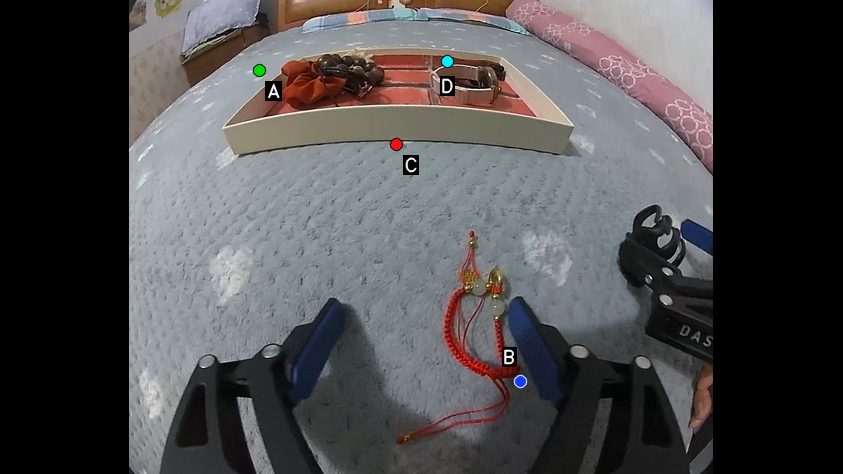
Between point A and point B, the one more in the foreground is point B.
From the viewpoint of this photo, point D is thirty-two centimetres away.
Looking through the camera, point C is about nineteen centimetres away.
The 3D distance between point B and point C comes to nineteen centimetres.
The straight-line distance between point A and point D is forty-nine centimetres.
